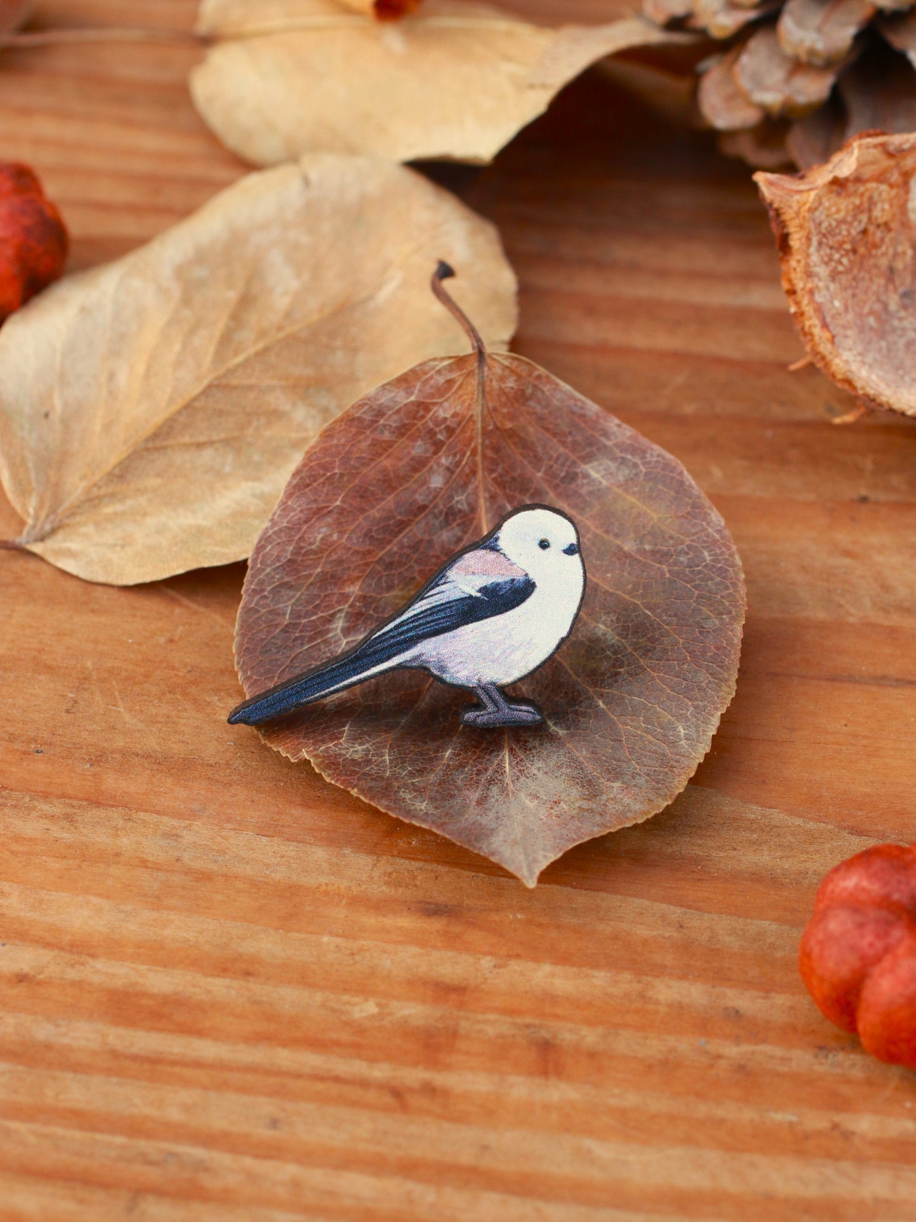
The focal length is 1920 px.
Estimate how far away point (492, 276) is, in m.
0.292
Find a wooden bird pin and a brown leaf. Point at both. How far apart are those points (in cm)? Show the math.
Wooden bird pin: pixel (466, 624), depth ≈ 23.7 cm
Brown leaf: pixel (437, 510), depth ≈ 25.4 cm
Gap across the image ≈ 1.6 cm
Depth gap = 25.4 - 23.7 = 1.7 cm
Total distance = √(gap across the image² + depth gap²) = √(1.6² + 1.7²) = 2.3 cm
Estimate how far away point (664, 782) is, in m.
0.233
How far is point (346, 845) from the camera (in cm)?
23.8
